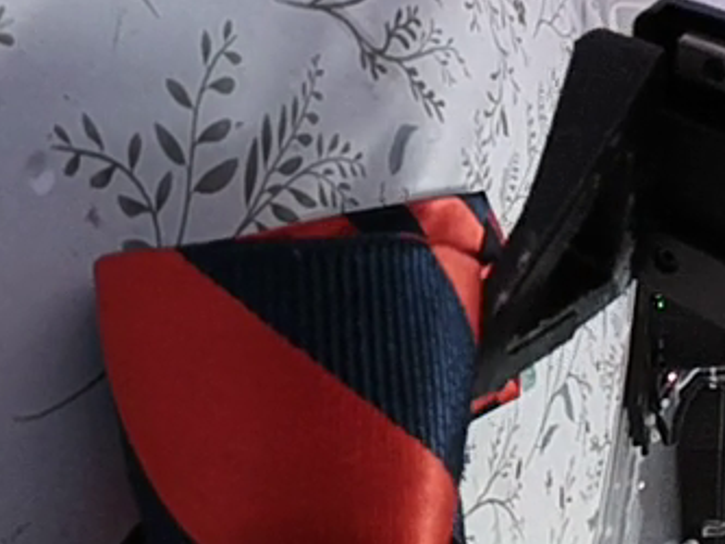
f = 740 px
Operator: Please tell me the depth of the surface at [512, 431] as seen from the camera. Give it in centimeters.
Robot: Approx. 26.2 cm.
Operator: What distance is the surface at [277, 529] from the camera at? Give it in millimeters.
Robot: Approx. 76 mm.
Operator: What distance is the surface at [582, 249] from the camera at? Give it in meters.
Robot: Approx. 0.167 m.
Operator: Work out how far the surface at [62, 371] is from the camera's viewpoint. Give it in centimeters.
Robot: Approx. 9.6 cm.
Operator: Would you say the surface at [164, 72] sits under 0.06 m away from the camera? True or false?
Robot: False.
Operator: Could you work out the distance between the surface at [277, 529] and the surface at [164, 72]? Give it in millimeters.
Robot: Approx. 77 mm.
